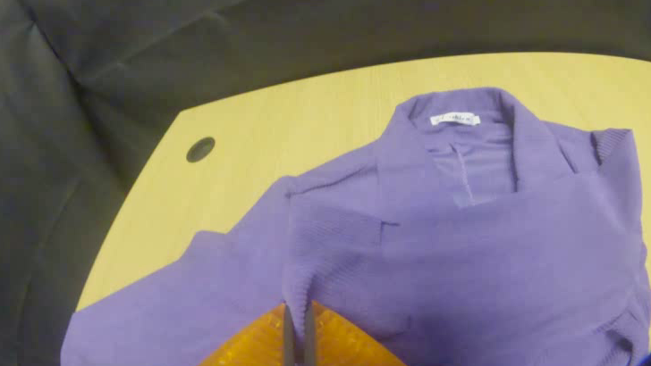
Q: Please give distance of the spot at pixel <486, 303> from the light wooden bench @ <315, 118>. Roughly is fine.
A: 33 centimeters
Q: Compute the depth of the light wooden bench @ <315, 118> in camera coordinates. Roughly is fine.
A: 39 centimeters
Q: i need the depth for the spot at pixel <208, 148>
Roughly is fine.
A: 43 centimeters
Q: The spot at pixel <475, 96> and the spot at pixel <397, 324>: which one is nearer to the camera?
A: the spot at pixel <397, 324>
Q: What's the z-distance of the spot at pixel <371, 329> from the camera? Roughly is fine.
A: 17 centimeters
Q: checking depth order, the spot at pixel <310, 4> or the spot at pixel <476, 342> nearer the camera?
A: the spot at pixel <476, 342>
